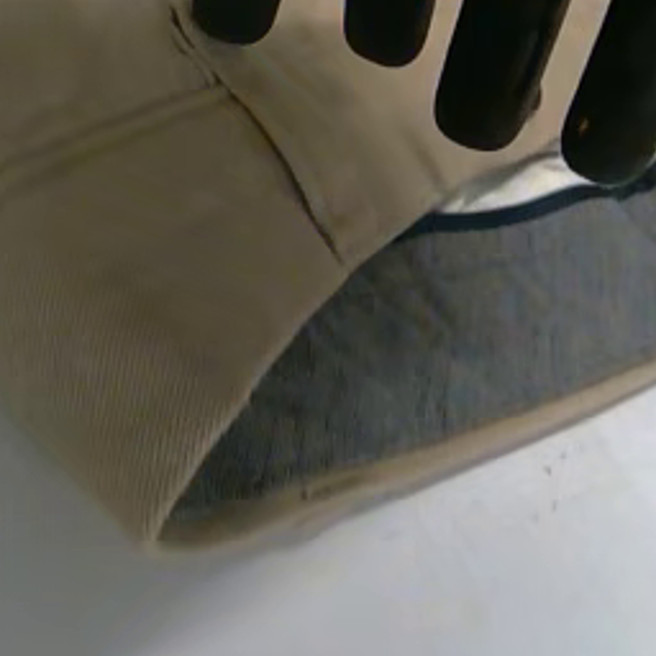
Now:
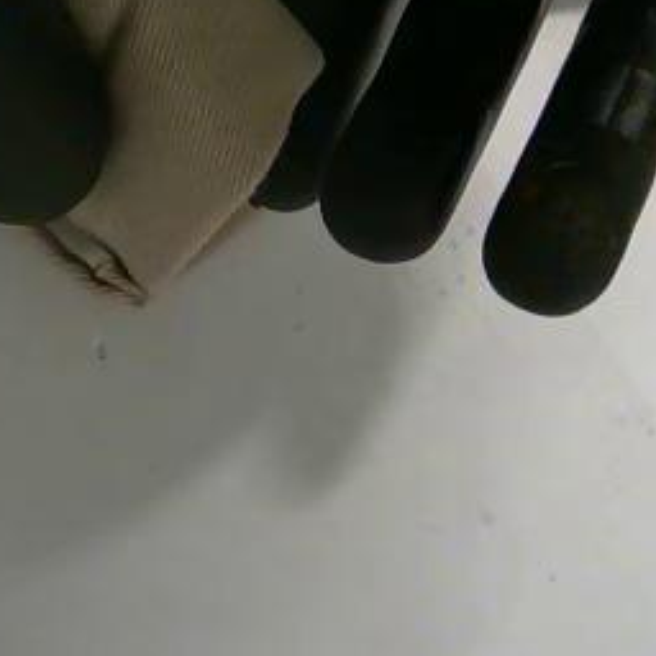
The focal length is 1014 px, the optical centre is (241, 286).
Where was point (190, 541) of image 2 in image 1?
out of view
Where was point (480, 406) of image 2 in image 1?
[574, 649]
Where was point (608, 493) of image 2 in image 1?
out of view
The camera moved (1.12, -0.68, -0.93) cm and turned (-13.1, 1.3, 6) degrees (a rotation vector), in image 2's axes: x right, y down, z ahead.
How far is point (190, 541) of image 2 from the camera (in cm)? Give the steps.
In image 1: out of view, so can't triangulate
Depth ~ 14.4 cm
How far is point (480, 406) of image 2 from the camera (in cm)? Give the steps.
In image 1: (574, 649)
Lens distortion: small
With the camera's turn undone = (574, 649) rotated by (13.1, -1.3, -6) degrees = (556, 369)
Parallax in x = 556 - 480 = 76 px
Pixels from centre = 556 - 241 = 315 px
Depth = (focal length * move right - pixels from centre * move ahead) / parallax = (1014 * 1.12 - 315 * (-0.93)) / 76 = (1135.68 - (-292.95)) / 76 = 1428.63 / 76 = 18.8 cm
